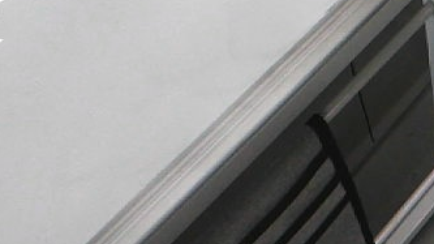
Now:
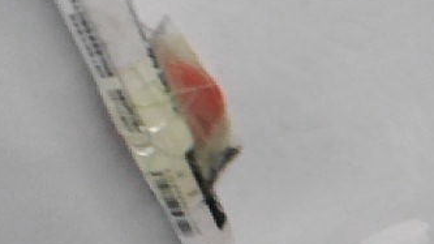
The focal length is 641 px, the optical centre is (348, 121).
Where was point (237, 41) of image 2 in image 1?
out of view
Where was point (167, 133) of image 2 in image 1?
out of view
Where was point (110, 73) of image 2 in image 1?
out of view
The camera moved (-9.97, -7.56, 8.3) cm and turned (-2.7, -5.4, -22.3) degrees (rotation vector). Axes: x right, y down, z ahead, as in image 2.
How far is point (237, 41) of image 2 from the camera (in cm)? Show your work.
Match in image 1: out of view, so can't triangulate
Estimated depth ≈ 18.9 cm
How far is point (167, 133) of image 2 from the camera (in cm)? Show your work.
Match in image 1: out of view, so can't triangulate
Estimated depth ≈ 17.3 cm
